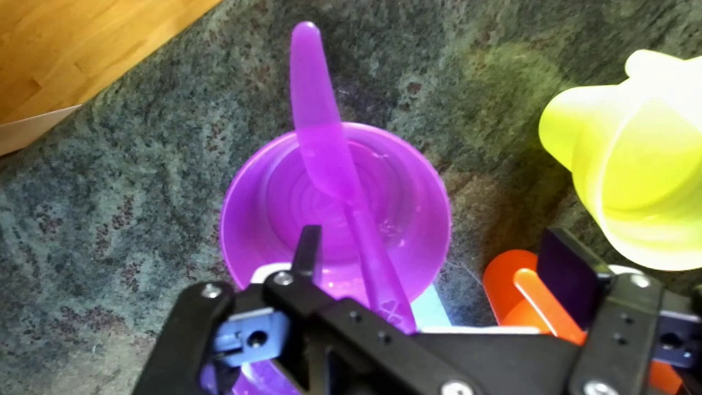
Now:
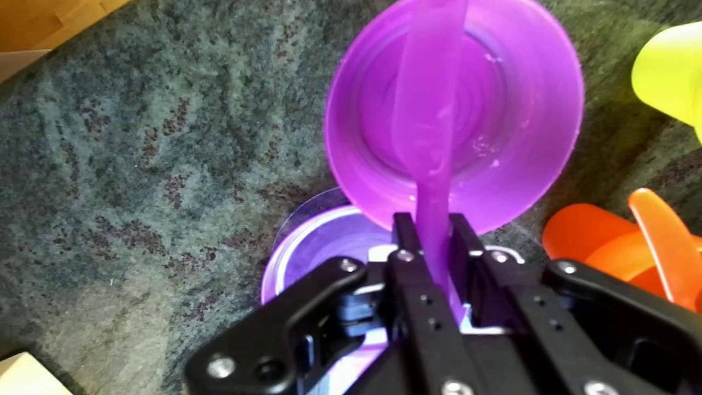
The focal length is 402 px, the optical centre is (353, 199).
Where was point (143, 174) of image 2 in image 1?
[100, 265]
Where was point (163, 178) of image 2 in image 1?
[118, 266]
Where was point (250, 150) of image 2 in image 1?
[196, 234]
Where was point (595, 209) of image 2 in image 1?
[526, 255]
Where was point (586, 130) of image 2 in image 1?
[507, 184]
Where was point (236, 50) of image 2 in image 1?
[170, 149]
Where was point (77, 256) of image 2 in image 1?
[47, 344]
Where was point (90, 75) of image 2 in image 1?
[39, 185]
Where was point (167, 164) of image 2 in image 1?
[121, 254]
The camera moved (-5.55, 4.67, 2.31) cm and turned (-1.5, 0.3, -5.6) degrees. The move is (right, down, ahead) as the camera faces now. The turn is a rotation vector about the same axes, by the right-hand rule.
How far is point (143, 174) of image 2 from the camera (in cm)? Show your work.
Match in image 1: (100, 265)
Lens distortion: small
With the camera's turn undone = (100, 265) rotated by (1.5, -0.3, 5.6) degrees = (93, 229)
Disparity in y = 229 - 174 = 55 px
Pixels from centre = 229 - 199 = 30 px
Depth = (focal length * move down - pixels from centre * move ahead) / disparity = (402 * 4.67 - 30 * 2.31) / 55 = (1877.34 - 69.3) / 55 = 1808.04 / 55 = 32.9 cm
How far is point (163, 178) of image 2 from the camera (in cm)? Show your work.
Match in image 1: (118, 266)
Lens distortion: small
With the camera's turn undone = (118, 266) rotated by (1.5, -0.3, 5.6) degrees = (111, 232)
Disparity in y = 232 - 178 = 54 px
Pixels from centre = 232 - 199 = 33 px
Depth = (focal length * move down - pixels from centre * move ahead) / disparity = (402 * 4.67 - 33 * 2.31) / 54 = (1877.34 - 76.23) / 54 = 1801.11 / 54 = 33.4 cm
